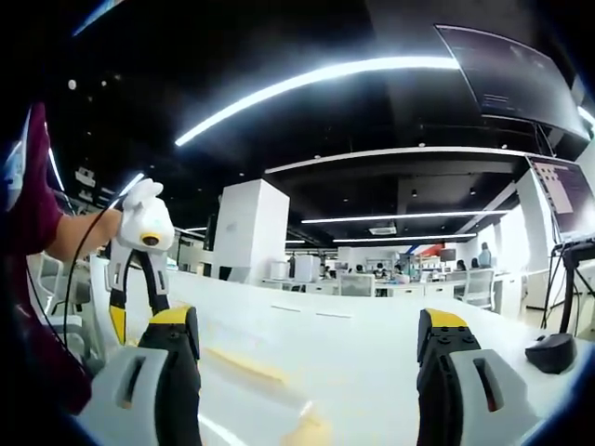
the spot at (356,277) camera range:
7 ft
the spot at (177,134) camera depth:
8 ft
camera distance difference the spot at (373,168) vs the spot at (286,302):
8 ft
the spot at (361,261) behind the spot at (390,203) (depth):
3 ft
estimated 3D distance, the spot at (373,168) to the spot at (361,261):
10 ft
